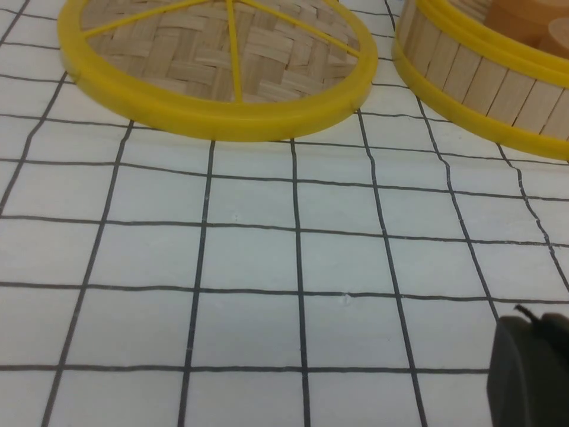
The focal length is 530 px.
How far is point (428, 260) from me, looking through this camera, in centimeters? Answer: I'd estimate 27.4 centimeters.
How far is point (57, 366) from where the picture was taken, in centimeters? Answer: 21.2 centimeters.
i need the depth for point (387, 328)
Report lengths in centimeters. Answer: Approximately 24.1 centimeters.
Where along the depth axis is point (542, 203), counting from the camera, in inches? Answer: Around 12.6 inches.
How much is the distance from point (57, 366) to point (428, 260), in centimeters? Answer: About 17.6 centimeters apart.
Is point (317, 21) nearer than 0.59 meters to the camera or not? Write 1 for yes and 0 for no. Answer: 1
